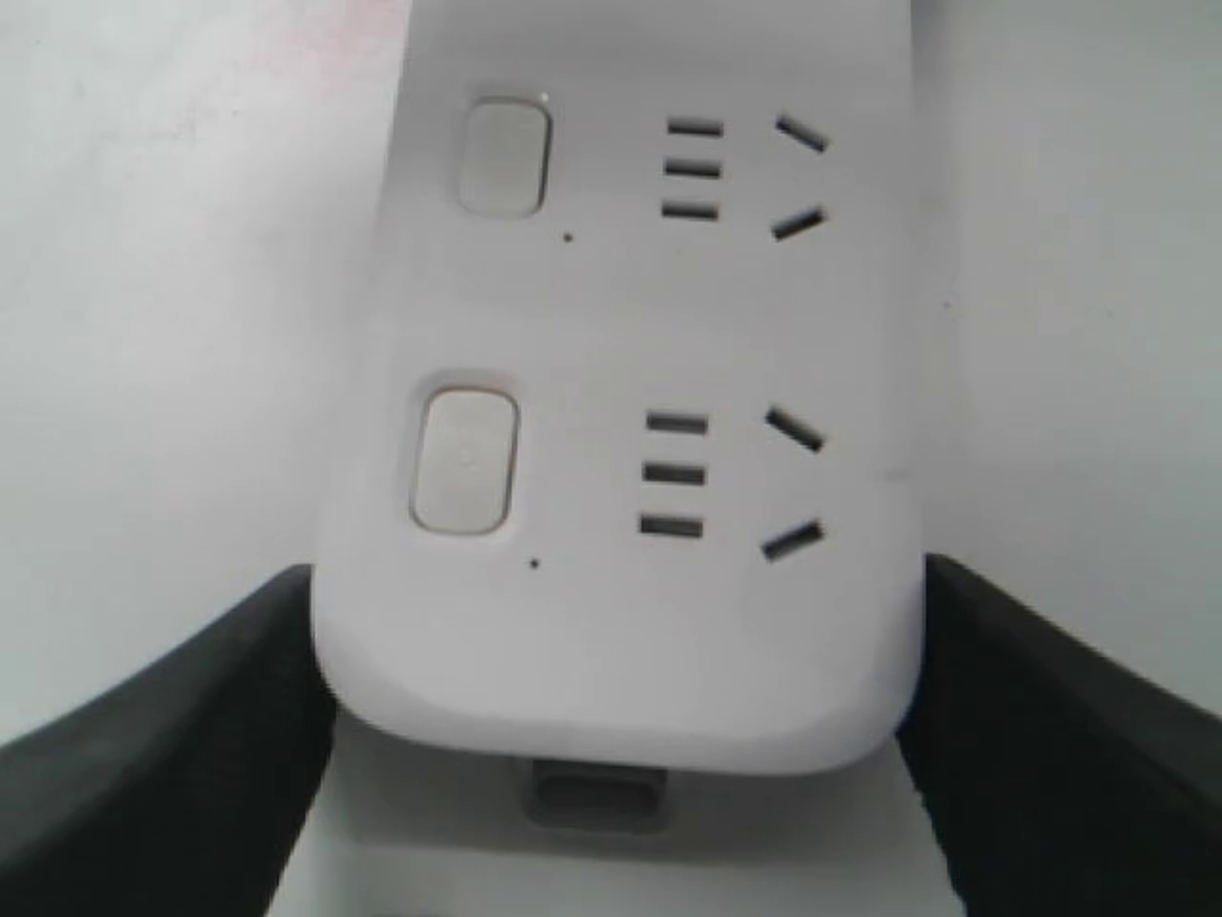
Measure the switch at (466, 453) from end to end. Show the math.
Actual size ≈ 1.6 cm
Opposite edges: (456, 534), (474, 390)
Size in the image = √((474 - 456)² + (534 - 390)²) = 145 px
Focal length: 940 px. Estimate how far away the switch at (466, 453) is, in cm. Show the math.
Depth = focal length × actual size / size in the image = 940 × 1.6 / 145 = 10.4 cm
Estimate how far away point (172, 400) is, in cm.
14.0
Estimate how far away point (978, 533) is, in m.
0.139
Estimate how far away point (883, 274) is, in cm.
11.0
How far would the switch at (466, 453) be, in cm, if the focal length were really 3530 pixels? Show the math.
Depth = focal length × actual size / size in the image = 3530 × 1.6 / 145 = 39.0 cm
